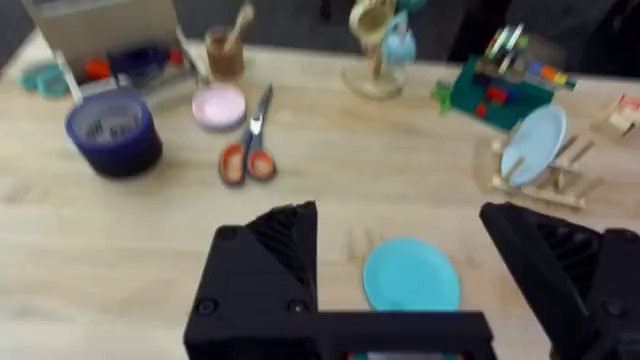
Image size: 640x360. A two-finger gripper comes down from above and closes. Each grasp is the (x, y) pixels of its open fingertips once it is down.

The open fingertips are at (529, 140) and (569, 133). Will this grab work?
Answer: Yes

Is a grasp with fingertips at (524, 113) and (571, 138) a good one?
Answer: Yes

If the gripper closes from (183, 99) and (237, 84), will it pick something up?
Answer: No

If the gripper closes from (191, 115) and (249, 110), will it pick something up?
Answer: Yes

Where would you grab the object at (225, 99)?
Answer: [[190, 116], [249, 107]]

